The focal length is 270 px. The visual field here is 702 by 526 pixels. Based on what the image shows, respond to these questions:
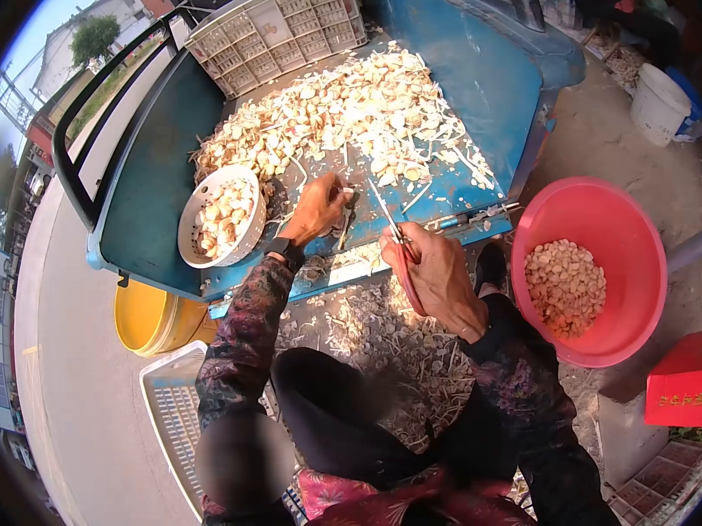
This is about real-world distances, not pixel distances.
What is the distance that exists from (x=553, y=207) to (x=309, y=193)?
62.4 cm

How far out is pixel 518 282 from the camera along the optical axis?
38.9 cm

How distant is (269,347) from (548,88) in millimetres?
434

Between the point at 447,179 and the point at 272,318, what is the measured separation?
349 mm

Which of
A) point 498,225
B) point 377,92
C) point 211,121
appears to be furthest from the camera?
point 211,121

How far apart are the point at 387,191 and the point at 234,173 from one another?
32.2 centimetres

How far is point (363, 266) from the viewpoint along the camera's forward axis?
17.14 inches

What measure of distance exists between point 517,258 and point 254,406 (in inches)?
17.53

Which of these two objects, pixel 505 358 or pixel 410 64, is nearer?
pixel 505 358

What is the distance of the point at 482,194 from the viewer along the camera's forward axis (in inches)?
15.37

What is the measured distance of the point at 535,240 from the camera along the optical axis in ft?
2.01

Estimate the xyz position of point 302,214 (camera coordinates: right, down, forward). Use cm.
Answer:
(-6.8, -6.7, 37.2)

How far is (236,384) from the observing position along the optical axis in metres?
0.24

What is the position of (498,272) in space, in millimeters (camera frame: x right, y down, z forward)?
(412, 31, 680)

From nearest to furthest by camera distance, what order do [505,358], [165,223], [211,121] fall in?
[505,358] → [165,223] → [211,121]

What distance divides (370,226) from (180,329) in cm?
54.0

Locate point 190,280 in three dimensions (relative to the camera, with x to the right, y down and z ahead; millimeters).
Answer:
(-319, 36, 470)

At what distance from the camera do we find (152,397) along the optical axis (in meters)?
0.55

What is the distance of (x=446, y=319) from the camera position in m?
0.26

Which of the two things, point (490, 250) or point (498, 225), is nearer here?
point (498, 225)

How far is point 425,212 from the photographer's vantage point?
0.41 metres

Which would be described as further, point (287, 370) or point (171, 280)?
point (171, 280)

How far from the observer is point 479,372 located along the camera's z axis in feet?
0.91
